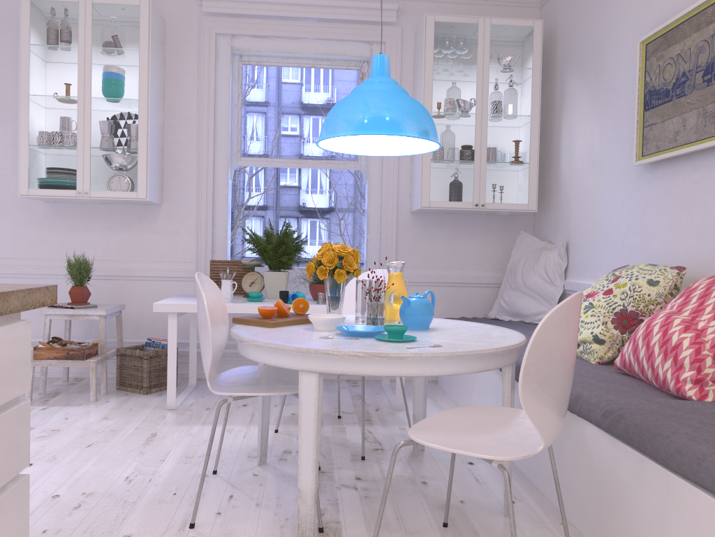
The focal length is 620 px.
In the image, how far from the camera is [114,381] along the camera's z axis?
4.27m

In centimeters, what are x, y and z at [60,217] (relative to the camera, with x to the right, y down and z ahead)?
(-211, -36, 439)

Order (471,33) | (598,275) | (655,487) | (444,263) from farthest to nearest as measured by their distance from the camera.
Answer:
(444,263)
(471,33)
(598,275)
(655,487)

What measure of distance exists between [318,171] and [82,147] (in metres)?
4.08

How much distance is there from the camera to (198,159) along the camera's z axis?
4442mm

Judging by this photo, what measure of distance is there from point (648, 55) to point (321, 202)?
5211 mm

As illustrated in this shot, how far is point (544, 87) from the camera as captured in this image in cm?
450

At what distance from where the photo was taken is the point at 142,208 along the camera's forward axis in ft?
14.5

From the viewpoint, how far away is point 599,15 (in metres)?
3.67

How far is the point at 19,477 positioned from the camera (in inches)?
49.8

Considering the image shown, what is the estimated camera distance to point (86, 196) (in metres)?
4.02

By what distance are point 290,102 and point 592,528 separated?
11.8 ft

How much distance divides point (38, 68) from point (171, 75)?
85cm

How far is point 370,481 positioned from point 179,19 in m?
3.51

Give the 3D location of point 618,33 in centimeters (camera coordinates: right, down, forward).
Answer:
(145, -130, 343)

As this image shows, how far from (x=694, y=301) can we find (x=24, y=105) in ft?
13.0

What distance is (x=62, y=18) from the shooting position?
3977 mm

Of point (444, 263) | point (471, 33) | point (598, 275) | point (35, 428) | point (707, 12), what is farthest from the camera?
point (444, 263)

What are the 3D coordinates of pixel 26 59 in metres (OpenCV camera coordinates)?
(-2.12, -1.34, 3.97)

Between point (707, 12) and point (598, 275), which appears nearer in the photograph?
point (707, 12)

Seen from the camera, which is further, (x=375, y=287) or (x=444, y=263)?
(x=444, y=263)

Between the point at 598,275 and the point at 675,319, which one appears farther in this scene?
the point at 598,275

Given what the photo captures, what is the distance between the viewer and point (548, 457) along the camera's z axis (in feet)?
7.85
